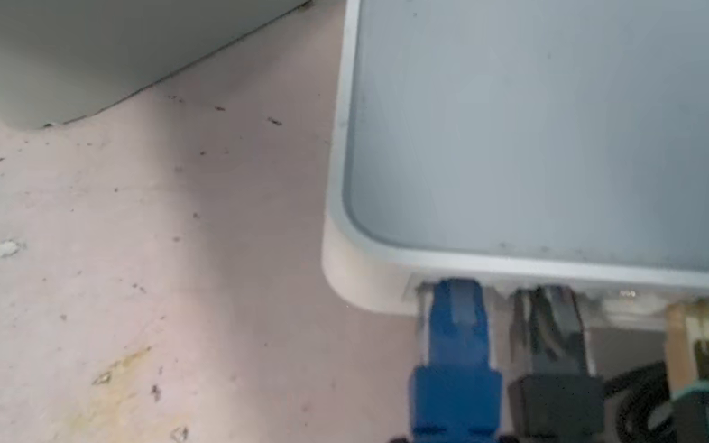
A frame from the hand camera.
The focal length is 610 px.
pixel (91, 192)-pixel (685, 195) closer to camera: pixel (685, 195)
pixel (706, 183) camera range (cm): 10.4
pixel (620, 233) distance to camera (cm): 9.8
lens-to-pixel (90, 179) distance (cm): 18.3
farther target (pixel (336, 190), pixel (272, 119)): pixel (272, 119)
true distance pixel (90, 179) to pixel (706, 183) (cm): 15.8
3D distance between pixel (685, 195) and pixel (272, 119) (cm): 12.1
